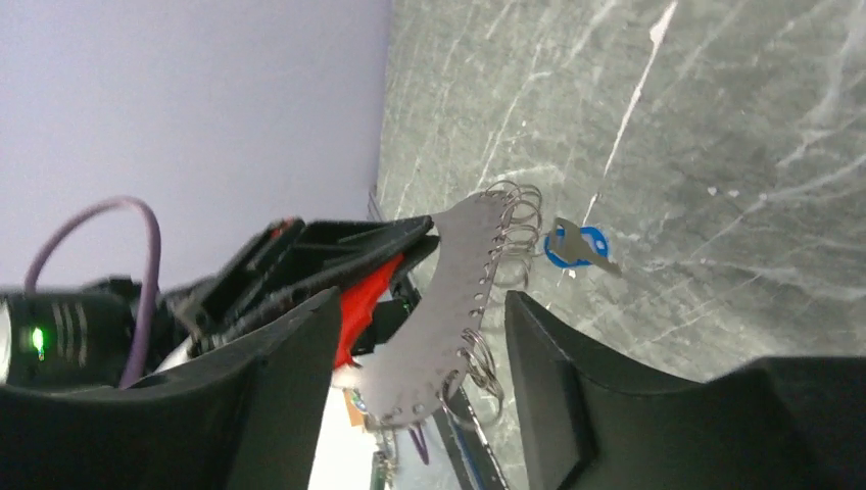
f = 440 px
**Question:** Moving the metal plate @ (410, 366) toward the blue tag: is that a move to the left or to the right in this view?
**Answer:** Right.

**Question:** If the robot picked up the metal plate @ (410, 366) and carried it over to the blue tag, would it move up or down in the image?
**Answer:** Up.

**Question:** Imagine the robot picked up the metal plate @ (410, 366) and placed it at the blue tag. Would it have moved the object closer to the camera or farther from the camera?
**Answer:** Farther.

